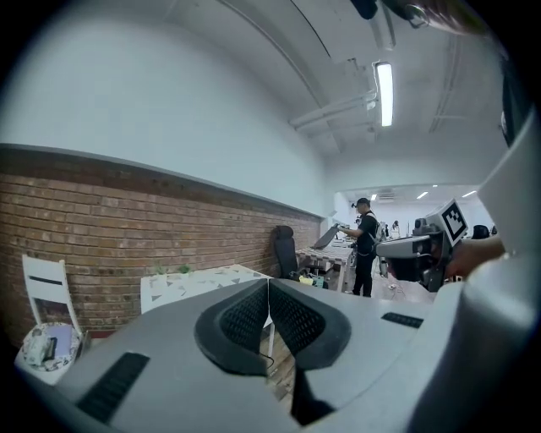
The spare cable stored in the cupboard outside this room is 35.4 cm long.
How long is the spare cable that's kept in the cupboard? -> The spare cable is 35.4 cm long.
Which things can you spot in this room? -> I can see a brick wall, a white chair, a white table, a black office chair, a person in dark clothes, ceiling lights and a gripper with dark fingers.
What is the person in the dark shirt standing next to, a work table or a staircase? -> The person is standing next to a work table.
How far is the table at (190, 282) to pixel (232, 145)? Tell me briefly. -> 42.7 inches
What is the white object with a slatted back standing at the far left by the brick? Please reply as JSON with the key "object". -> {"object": "chair"}
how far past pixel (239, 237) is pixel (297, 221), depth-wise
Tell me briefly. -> By about 37.0 inches.
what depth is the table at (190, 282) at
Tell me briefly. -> Approximately 26.5 inches.
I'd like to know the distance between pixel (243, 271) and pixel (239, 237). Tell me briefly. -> It's about 13.1 inches.
